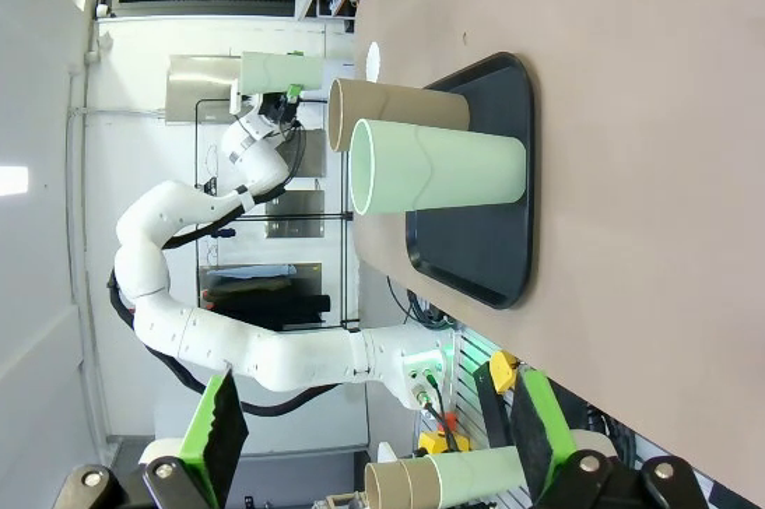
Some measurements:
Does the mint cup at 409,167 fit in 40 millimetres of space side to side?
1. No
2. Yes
1. No
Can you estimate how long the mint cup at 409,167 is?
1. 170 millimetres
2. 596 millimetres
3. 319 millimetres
1. 170 millimetres
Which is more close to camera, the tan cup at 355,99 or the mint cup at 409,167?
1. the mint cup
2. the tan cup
1. the mint cup
